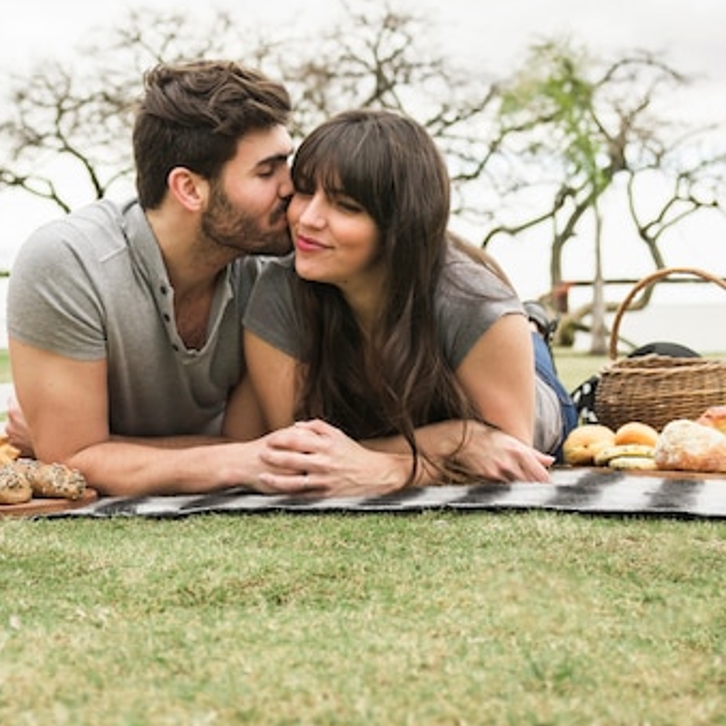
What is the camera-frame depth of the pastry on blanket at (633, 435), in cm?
535.5
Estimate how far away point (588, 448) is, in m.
5.287
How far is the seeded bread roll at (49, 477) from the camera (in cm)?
413.7
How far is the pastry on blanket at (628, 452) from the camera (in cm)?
520.3
